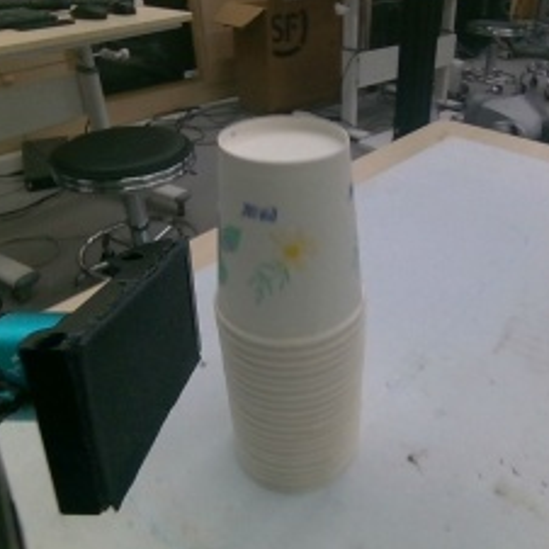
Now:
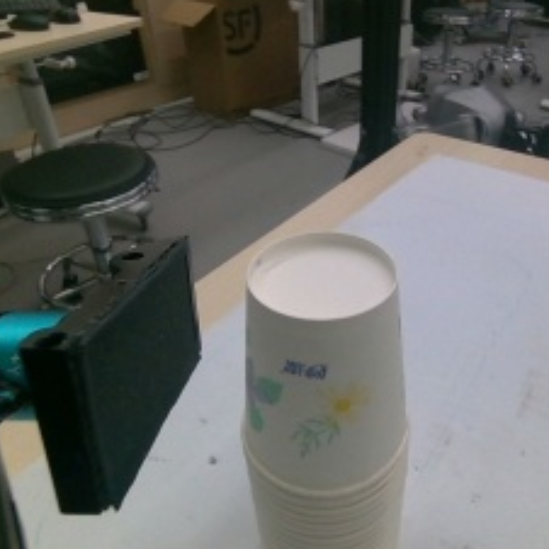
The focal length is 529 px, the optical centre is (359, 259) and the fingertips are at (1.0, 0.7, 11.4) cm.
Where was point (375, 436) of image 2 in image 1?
[324, 293]
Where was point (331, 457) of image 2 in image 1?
[283, 305]
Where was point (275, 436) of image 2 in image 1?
[236, 283]
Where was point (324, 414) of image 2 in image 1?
[275, 258]
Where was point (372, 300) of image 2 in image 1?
[321, 152]
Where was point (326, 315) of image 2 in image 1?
[278, 158]
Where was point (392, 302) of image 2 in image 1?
[340, 164]
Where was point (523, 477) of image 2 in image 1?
[489, 400]
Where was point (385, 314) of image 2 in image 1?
[331, 171]
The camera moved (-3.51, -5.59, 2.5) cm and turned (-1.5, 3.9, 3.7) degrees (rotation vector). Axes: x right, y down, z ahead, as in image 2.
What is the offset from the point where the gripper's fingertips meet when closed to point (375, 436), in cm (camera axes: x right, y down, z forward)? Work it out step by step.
In image 1: (324, 293)
Lens distortion: small
Without the rotation = (324, 293) rotated by (1.5, -3.9, -3.7) degrees = (290, 283)
Parallax in y = 283 − 436 = -153 px
Pixels from centre = 283 − 259 = 24 px
Depth = (focal length × move down − pixels from centre × move ahead) ÷ parallax = (529 × (-5.59) − 24 × 2.5) ÷ (-153) = (-2957.11 − 60) ÷ (-153) = -3017.11 ÷ (-153) = 19.7 cm
Right of the camera = (x − centre x) × depth ÷ focal length = (375 − 359) × 19.7 ÷ 529 = 0.6 cm
Down from the camera = (y − centre y) × depth ÷ focal length = (436 − 259) × 19.7 ÷ 529 = 6.6 cm
From the fingertips = (right, down, depth) − fingertips = (0.6, 6.6, 19.7) − (1.0, 0.7, 11.4) = (-0.4, 5.9, 8.3) cm
Is that point where the fingertips would close? no
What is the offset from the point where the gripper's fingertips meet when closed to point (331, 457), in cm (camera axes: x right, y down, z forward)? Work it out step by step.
In image 1: (283, 305)
Lens distortion: small
Without the rotation = (283, 305) rotated by (1.5, -3.9, -3.7) degrees = (249, 298)
Parallax in y = 298 − 457 = -159 px
Pixels from centre = 298 − 259 = 39 px
Depth = (focal length × move down − pixels from centre × move ahead) ÷ parallax = (529 × (-5.59) − 39 × 2.5) ÷ (-159) = (-2957.11 − 97.5) ÷ (-159) = -3054.61 ÷ (-159) = 19.2 cm
Right of the camera = (x − centre x) × depth ÷ focal length = (331 − 359) × 19.2 ÷ 529 = -1.0 cm
Down from the camera = (y − centre y) × depth ÷ focal length = (457 − 259) × 19.2 ÷ 529 = 7.2 cm
From the fingertips = (right, down, depth) − fingertips = (-1.0, 7.2, 19.2) − (1.0, 0.7, 11.4) = (-2.0, 6.5, 7.8) cm
Is that point where the fingertips would close? no
